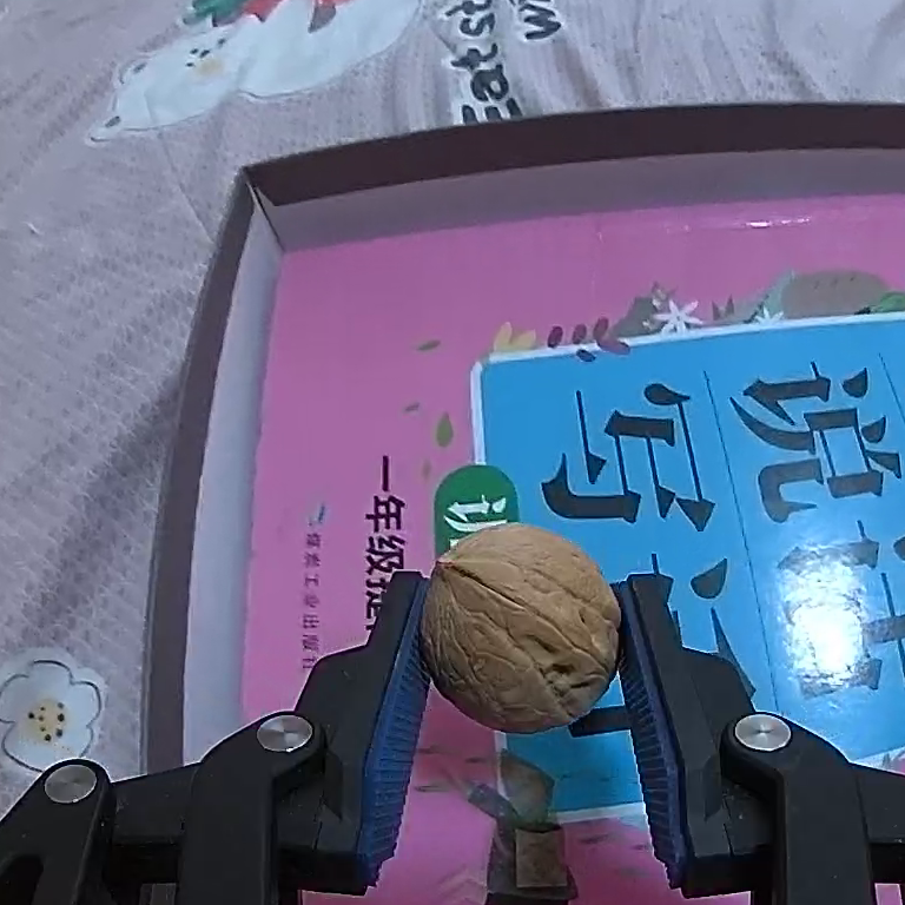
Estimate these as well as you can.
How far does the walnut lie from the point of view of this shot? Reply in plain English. From the lens, the walnut is about 10 cm away.
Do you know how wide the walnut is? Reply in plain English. The real width of the walnut is roughly 3 cm.
